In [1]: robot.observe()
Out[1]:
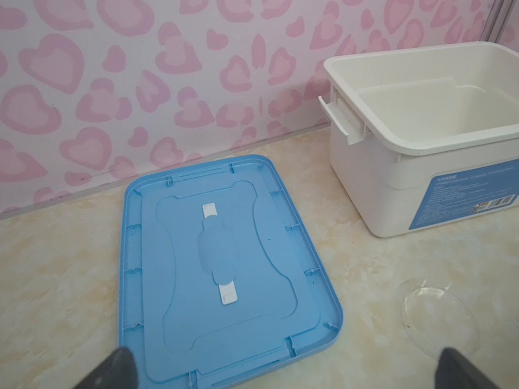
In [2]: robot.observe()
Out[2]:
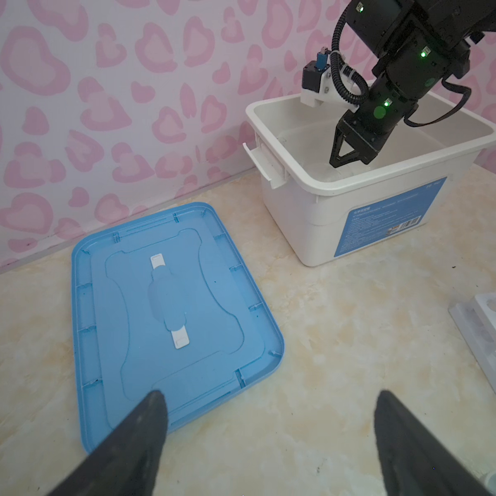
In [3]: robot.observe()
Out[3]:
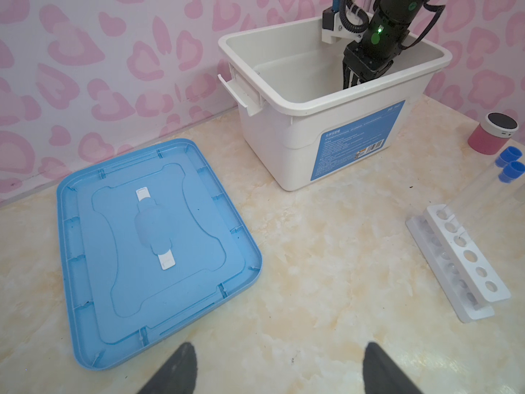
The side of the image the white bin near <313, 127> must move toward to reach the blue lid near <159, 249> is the left.
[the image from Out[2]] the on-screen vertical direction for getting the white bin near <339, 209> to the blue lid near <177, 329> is down
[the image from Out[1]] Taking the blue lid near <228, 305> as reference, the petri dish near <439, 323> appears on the right side in the photo.
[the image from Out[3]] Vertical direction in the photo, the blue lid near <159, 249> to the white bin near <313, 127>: up.
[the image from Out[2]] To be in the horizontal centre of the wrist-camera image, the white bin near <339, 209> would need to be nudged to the left.
